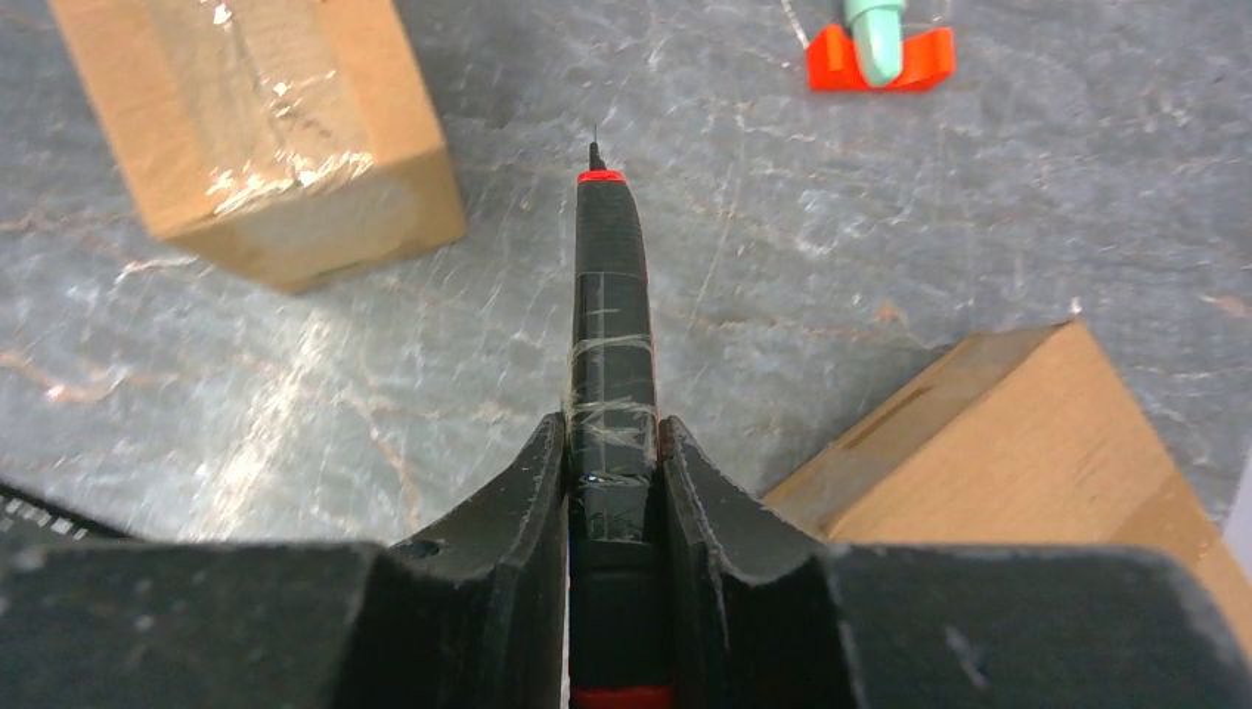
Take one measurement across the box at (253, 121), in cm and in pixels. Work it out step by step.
True size ≈ 9.5 cm
Edge pixels: (118, 162), (419, 71)
Size in the image = √((419 − 118)² + (162 − 71)²) = 314 px
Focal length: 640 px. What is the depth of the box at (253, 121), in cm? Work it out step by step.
Distance = focal length × true size / size in the image = 640 × 9.5 / 314 = 19.4 cm
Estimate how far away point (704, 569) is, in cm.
7.0
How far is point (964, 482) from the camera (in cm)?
27.9
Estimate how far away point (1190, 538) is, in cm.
29.6
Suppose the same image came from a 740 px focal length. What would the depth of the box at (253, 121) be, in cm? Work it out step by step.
Distance = focal length × true size / size in the image = 740 × 9.5 / 314 = 22.4 cm
